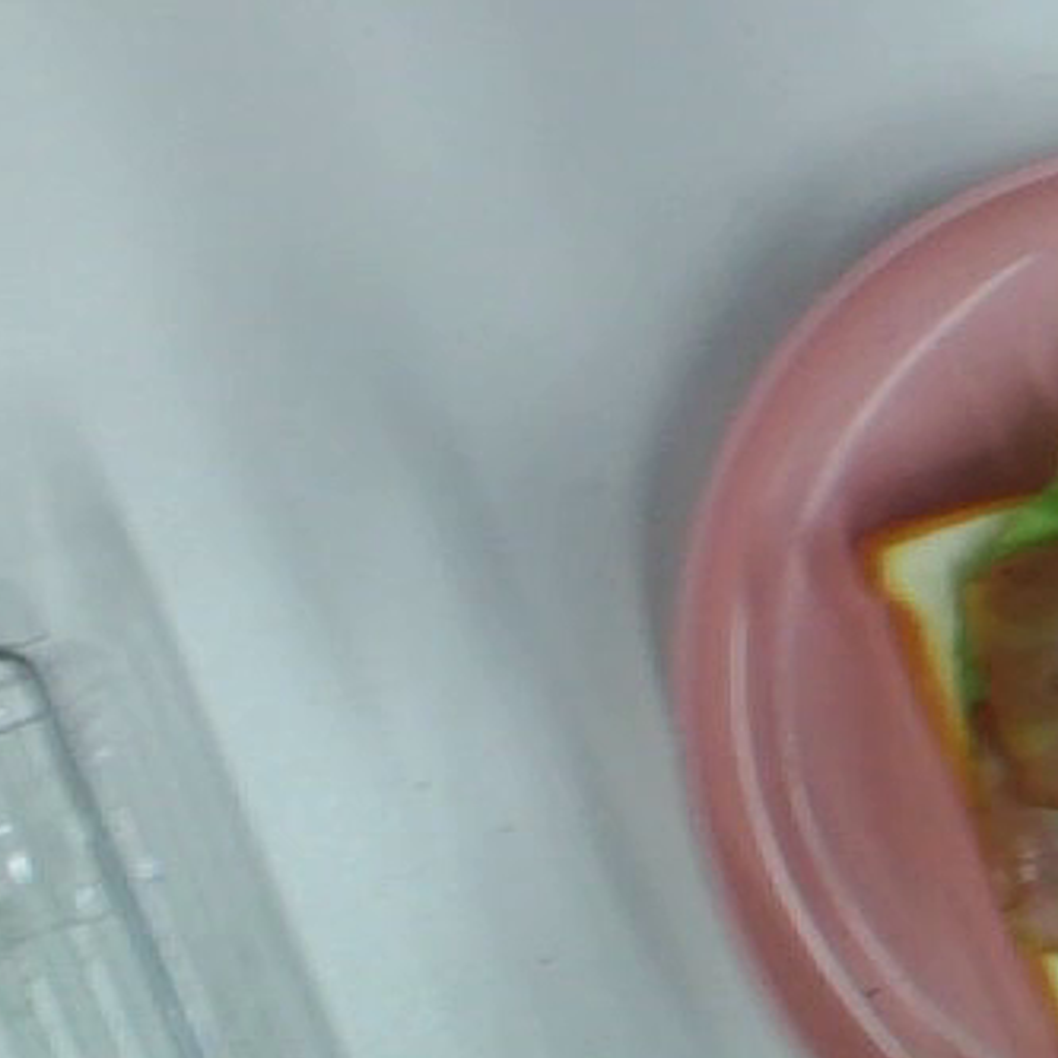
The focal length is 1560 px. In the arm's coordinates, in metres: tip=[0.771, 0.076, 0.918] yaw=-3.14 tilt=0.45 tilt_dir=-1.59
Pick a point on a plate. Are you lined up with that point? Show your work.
Plate: at (983, 344)
Spot straight below the gripper: (546, 597)
Error right in the picture ≈ 0.083 m
Error up in the picture ≈ 0.050 m
Picture right, in the arm's axes = (cos(yaw), sin(yaw)) = (cos(-3.14), sin(-3.14)) = (-1.000, -0.002)
Picture up, in the arm's axes = (-sin(yaw), cos(yaw)) = (0.002, -1.000)
Move = error right × picture right + error up × picture up = 0.083 × (-1.000, -0.002) + 0.050 × (0.002, -1.000) = (-0.083, -0.050) m
Goal = tip + move = (0.771, 0.076) + (-0.083, -0.050) = (0.688, 0.026) m
Distance to move = √((-0.083)² + (-0.050)²) = 0.097 m
Lined up (within 0.02 m)? 0.097 ≥ 0.02, so no
